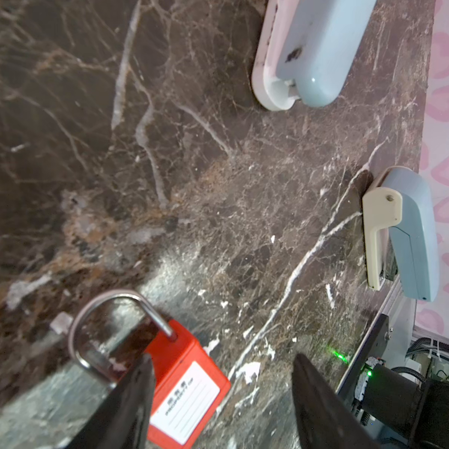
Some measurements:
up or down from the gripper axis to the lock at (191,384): down
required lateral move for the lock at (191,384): left
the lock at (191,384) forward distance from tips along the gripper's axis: 0.010 metres
